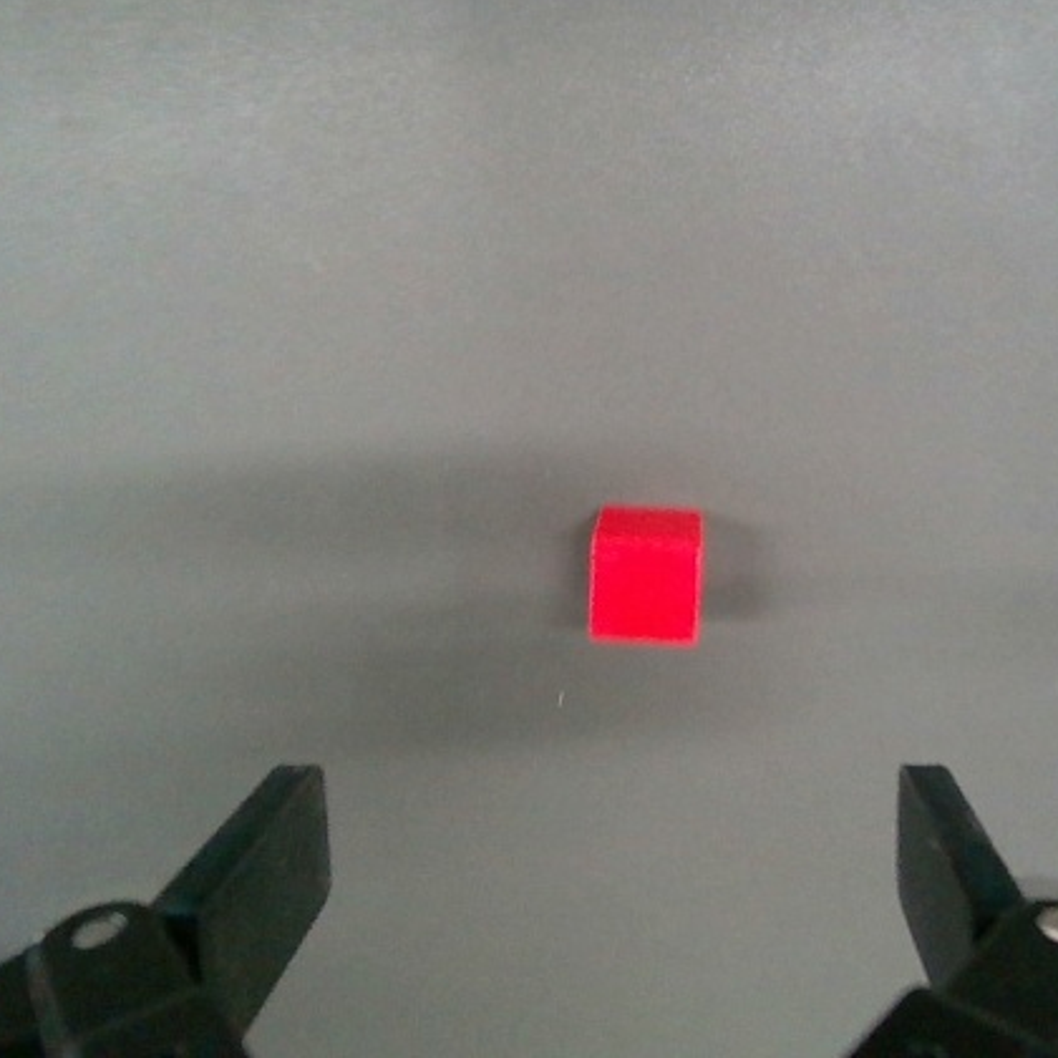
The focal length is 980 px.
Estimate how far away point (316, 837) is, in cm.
15.0
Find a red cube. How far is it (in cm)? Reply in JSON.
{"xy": [646, 547], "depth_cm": 30.5}
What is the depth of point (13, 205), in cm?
32.3
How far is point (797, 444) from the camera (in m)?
0.34
